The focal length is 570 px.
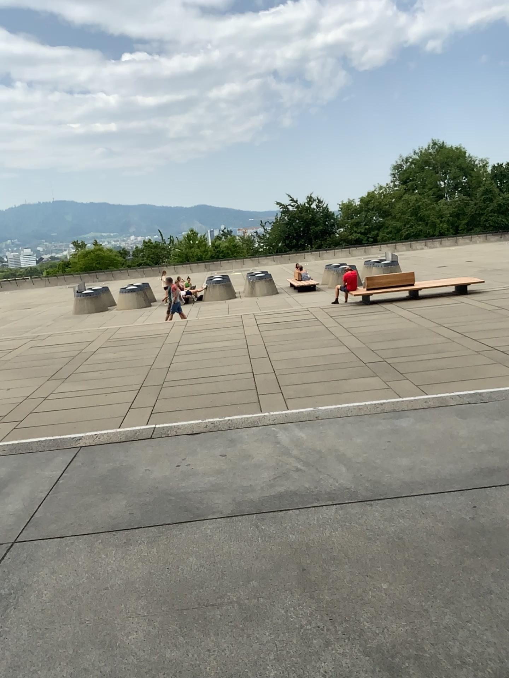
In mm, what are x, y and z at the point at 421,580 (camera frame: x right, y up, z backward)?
(662, -970, -2256)

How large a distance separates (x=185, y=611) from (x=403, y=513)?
1.18 meters

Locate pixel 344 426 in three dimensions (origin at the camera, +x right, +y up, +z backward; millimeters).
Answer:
(665, -668, -4223)

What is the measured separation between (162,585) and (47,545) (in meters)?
0.77

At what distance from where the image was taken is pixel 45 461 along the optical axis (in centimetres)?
399

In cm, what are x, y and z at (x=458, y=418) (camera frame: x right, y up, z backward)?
(145, -58, -404)

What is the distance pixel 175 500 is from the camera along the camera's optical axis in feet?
10.4

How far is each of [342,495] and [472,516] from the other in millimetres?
667

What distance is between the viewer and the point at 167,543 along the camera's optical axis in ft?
9.00

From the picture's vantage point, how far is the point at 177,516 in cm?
300

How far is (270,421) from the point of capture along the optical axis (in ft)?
15.0

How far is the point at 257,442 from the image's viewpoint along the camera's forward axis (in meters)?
4.05

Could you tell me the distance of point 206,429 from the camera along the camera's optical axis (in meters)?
4.49

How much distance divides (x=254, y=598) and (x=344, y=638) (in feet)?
1.36

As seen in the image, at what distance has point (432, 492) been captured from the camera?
9.79 feet

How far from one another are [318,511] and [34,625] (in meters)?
1.41

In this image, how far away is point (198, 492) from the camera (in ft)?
10.7
